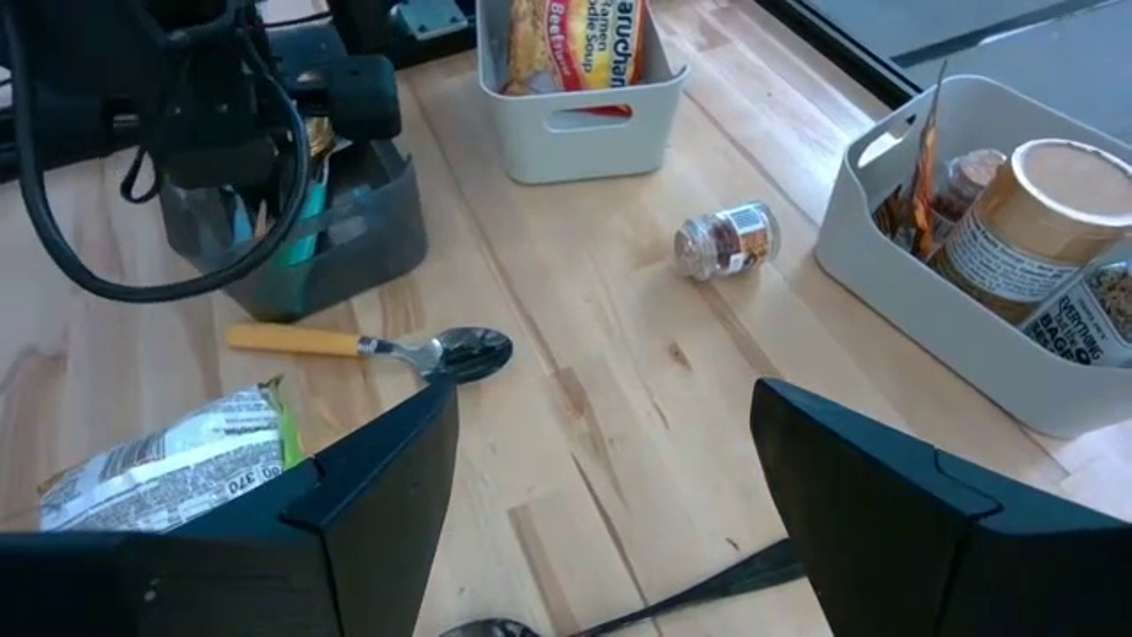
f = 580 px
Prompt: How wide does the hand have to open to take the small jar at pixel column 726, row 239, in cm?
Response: 4.0

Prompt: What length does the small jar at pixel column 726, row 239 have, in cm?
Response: 6.3

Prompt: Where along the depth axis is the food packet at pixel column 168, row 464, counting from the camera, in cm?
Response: 26.6

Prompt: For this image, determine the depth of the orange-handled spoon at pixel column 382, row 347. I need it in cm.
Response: 35.0

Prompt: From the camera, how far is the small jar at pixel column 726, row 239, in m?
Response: 0.351

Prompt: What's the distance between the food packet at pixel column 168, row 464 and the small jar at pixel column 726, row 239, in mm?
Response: 318

